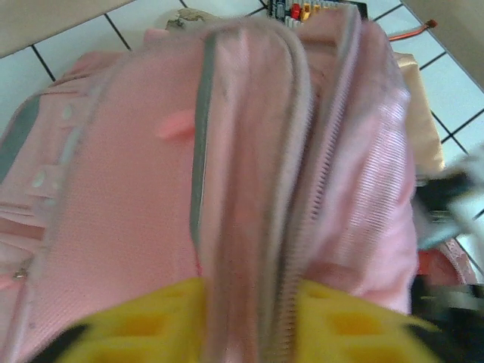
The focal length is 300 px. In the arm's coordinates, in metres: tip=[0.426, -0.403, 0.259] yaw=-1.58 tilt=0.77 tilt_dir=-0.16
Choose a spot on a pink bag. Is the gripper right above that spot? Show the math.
Pink bag: at (301, 165)
Where the gripper would land: (243, 291)
Error right in the image: about 0.018 m
Error up in the image: about 0.039 m
Image right, in the arm's axes = (cos(yaw), sin(yaw)) = (cos(-1.58), sin(-1.58)) = (-0.009, -1.000)
Image up, in the arm's axes = (-sin(yaw), cos(yaw)) = (1.000, -0.009)
Move = error right * image right + error up * image up = 0.018 * (-0.009, -1.000) + 0.039 * (1.000, -0.009) = (0.039, -0.018) m
Goal = tip + move = (0.426, -0.403) + (0.039, -0.018) = (0.465, -0.421) m
Distance to move = sqrt(0.039^2 + (-0.018)^2) = 0.043 m
Lined up (within 0.02 m)? 0.043 >= 0.02, so no
